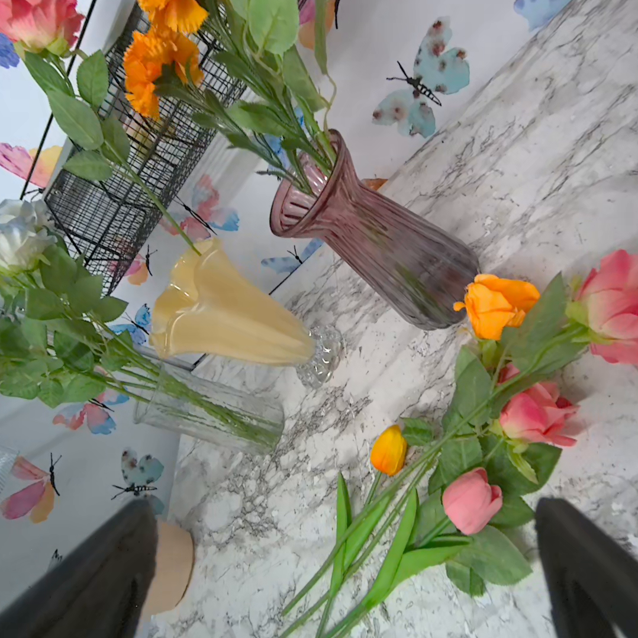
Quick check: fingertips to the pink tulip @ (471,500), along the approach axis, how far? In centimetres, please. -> 14.9 centimetres
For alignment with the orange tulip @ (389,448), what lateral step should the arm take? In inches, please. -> 2.0 inches to the right
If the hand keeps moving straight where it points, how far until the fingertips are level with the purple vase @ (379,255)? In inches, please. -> 11.3 inches
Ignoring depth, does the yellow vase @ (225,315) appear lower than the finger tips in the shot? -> No
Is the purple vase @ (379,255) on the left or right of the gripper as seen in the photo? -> Right
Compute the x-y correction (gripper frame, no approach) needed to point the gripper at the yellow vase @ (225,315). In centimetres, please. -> 12.6 centimetres to the left, then 12.4 centimetres down
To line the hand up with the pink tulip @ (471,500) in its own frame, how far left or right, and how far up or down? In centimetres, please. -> 10.3 centimetres to the right, then 17.9 centimetres down
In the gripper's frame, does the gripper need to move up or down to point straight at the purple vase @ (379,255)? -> Down
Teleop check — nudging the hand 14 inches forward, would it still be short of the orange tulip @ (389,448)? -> No
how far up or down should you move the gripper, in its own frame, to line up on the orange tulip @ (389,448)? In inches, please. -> 8.5 inches down
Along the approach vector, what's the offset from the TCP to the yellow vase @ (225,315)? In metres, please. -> 0.324 metres
